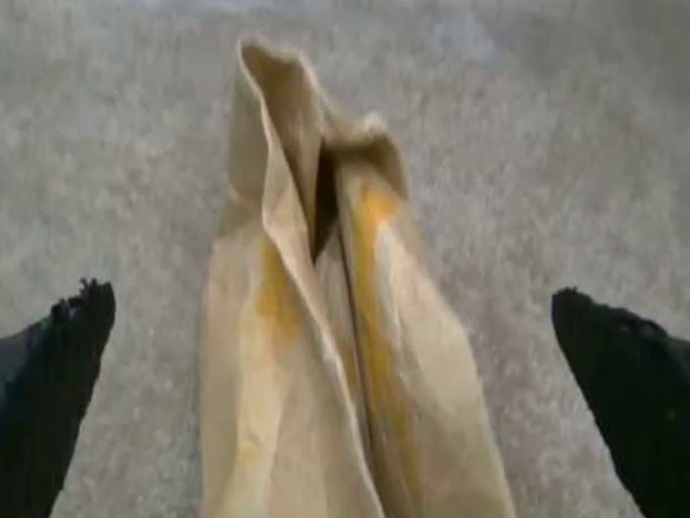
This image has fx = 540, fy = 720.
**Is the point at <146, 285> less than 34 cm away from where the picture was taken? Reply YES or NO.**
YES.

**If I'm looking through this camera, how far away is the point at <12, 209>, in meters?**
0.232

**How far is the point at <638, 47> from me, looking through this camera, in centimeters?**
36.2

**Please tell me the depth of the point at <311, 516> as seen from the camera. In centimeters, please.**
14.6

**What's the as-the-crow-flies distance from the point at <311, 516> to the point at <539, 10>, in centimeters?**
31.0

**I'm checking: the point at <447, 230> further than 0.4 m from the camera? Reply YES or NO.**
NO.

